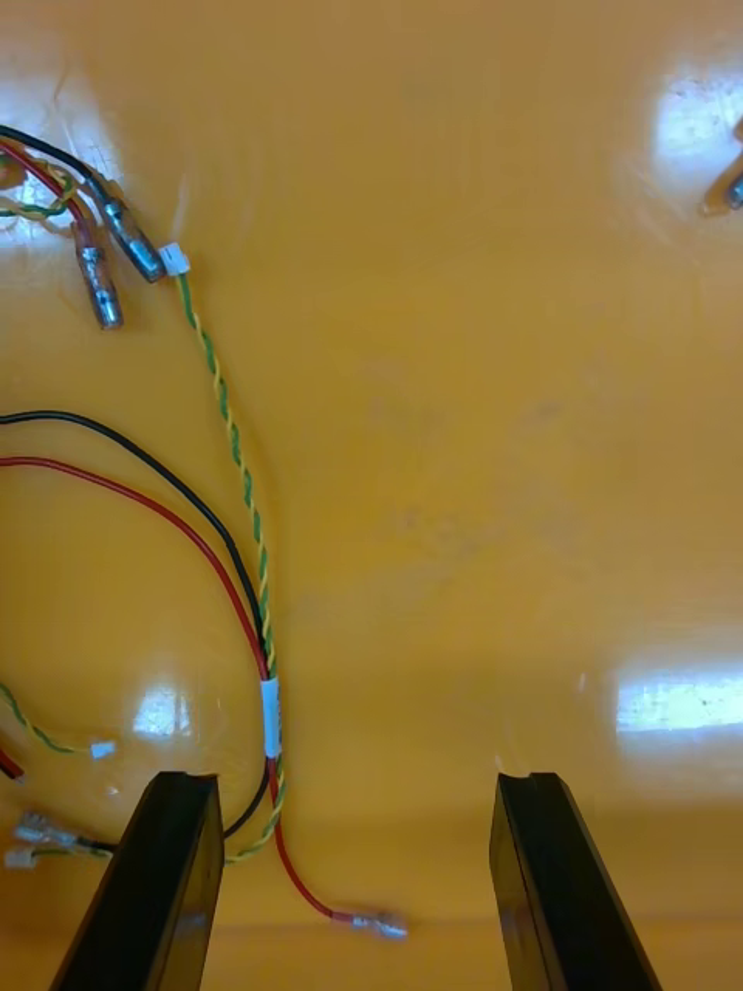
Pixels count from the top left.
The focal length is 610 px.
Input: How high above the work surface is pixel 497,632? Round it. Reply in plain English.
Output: Pixel 497,632 is 0 centimeters above the work surface.
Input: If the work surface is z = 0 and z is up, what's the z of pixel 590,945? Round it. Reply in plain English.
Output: Pixel 590,945 is 8 centimeters above the work surface.
